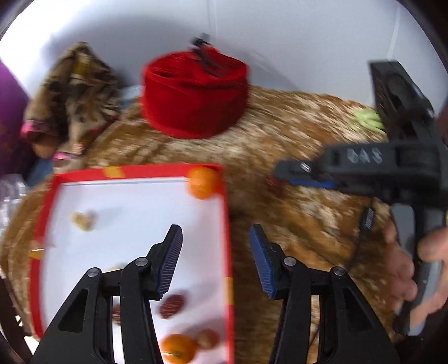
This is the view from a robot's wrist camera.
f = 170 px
[request] Determine the 3D coordinates of the pale chunk in the camera frame, defined as x right, y down, z forward, and express them in cm.
[reply] (-16.2, 4.5, 16.2)
[request] What are the camera-frame x, y, z coordinates of the red date, in cm? The axes are x right, y down, z forward.
[reply] (-4.0, 11.1, 13.0)
[request] Roughly where is the red velvet pouch relative to the camera, in cm? Use x right, y down, z forward for the axes and give x, y, z.
[reply] (-2.4, -9.9, 18.5)
